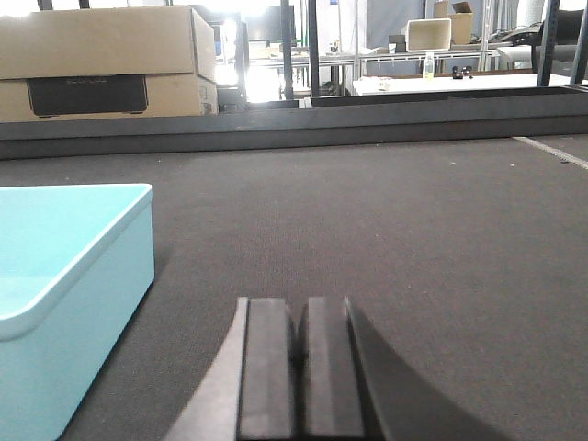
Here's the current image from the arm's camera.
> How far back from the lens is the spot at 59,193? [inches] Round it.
Somewhere near 18 inches.
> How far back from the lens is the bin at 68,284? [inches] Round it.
Somewhere near 11 inches.
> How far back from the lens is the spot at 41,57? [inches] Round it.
Somewhere near 37 inches.
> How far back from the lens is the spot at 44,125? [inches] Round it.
Somewhere near 37 inches.
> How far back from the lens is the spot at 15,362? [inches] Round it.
Somewhere near 10 inches.
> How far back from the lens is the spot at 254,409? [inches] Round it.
Somewhere near 3 inches.
